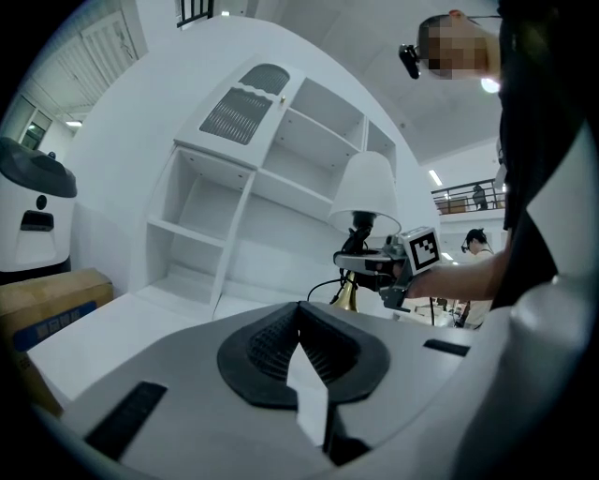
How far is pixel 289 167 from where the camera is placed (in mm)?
723

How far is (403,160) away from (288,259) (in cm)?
156.8

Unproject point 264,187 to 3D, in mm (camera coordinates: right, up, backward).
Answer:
(-143, 202, -547)

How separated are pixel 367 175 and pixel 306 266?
572 mm

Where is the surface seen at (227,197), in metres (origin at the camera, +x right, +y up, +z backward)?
(-0.329, 0.185, -0.594)

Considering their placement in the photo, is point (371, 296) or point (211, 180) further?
point (371, 296)

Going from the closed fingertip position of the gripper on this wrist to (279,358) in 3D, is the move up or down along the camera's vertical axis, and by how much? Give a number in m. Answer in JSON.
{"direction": "down", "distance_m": 0.029}

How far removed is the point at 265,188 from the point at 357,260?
46.4cm

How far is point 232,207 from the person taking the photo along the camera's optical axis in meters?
0.602

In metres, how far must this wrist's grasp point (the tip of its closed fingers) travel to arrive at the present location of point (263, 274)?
0.593

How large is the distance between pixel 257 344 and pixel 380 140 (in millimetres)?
1138

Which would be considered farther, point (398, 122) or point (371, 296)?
point (398, 122)

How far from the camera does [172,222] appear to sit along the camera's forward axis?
1.500 feet

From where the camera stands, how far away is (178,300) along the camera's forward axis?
1.229ft

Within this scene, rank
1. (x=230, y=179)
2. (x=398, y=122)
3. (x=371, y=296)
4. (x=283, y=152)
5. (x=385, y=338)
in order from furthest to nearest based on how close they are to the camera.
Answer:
1. (x=398, y=122)
2. (x=371, y=296)
3. (x=283, y=152)
4. (x=230, y=179)
5. (x=385, y=338)

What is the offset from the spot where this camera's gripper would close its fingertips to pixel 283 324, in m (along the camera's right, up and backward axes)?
(-0.019, -0.005, 0.024)

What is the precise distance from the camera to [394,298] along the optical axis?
0.234m

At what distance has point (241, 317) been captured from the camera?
80 millimetres

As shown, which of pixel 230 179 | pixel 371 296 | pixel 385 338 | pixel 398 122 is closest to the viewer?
pixel 385 338

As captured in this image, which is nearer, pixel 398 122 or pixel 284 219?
pixel 284 219

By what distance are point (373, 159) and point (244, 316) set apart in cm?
34.0

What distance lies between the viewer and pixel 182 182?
0.426 m

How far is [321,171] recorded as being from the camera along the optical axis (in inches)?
31.16

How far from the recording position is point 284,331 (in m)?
0.086

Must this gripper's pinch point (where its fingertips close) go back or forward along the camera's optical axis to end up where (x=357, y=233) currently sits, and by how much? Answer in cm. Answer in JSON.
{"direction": "forward", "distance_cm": 13.9}

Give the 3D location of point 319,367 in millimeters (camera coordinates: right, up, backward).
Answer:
(14, -94, -80)

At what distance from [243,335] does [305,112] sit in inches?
40.65
